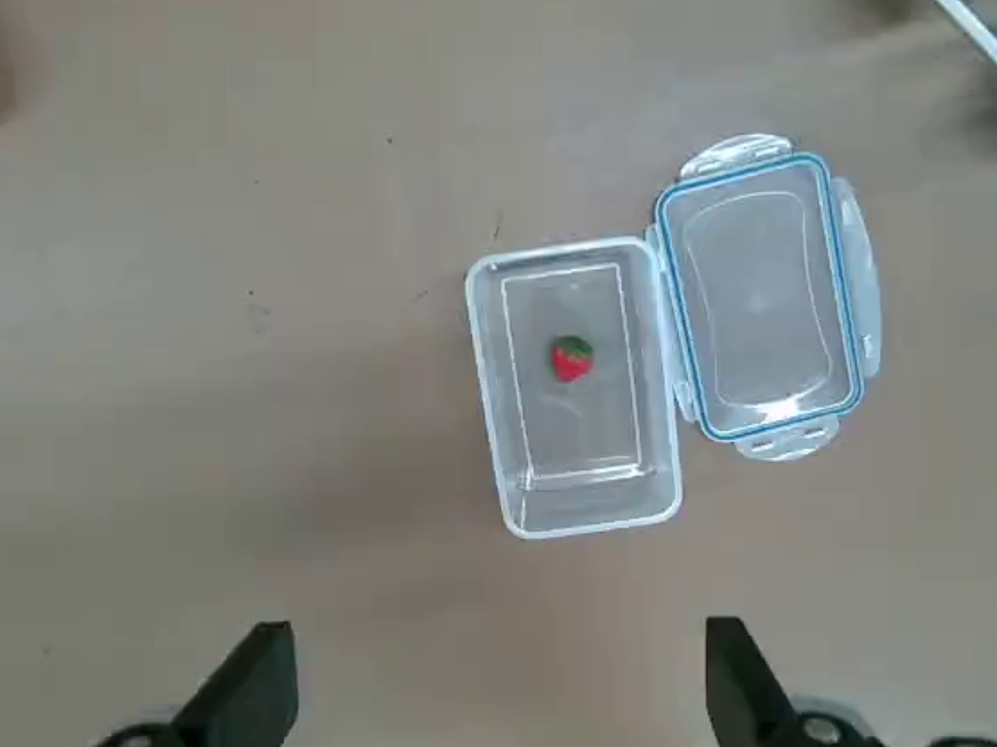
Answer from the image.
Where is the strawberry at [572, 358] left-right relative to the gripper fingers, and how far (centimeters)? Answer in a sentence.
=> The lateral shift required before the jaws line up with the strawberry at [572, 358] is 2.8 centimetres right.
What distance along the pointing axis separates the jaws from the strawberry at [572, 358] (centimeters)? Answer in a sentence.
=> Looking down the gripper's axis, the fingertips are behind the strawberry at [572, 358] by 37.5 centimetres.
